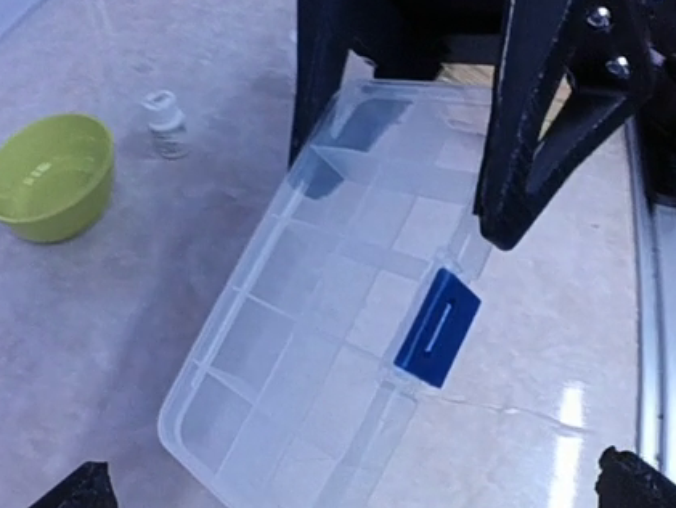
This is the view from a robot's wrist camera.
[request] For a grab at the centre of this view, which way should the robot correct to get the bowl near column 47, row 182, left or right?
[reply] left
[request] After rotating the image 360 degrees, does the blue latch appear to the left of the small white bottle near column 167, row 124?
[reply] no
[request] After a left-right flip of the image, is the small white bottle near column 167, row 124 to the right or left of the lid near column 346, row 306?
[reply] right
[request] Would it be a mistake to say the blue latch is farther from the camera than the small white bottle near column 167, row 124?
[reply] yes
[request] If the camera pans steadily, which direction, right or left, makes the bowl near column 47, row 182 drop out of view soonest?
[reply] right
